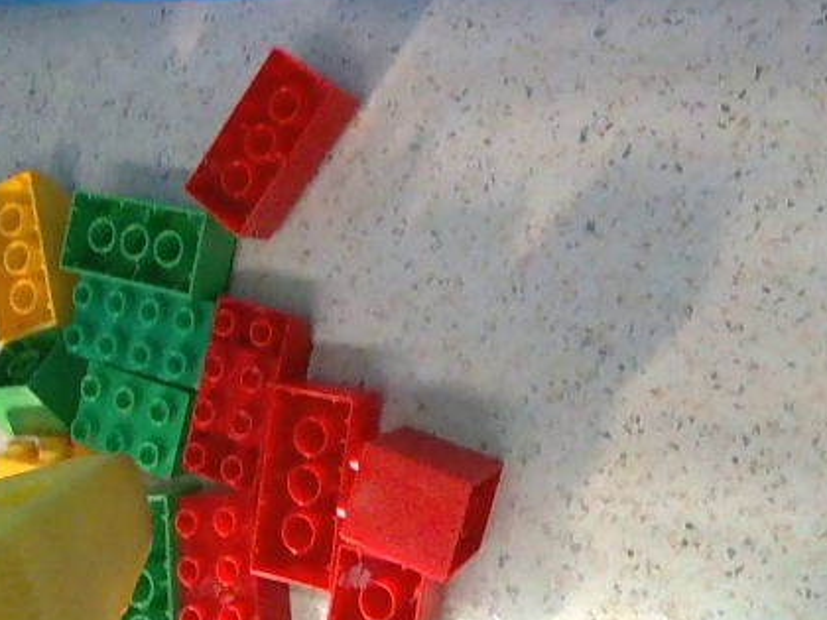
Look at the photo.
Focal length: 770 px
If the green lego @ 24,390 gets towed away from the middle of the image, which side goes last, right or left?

Right

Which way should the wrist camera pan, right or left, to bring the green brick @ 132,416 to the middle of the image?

Left

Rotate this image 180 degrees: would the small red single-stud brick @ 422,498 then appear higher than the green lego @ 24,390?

Yes

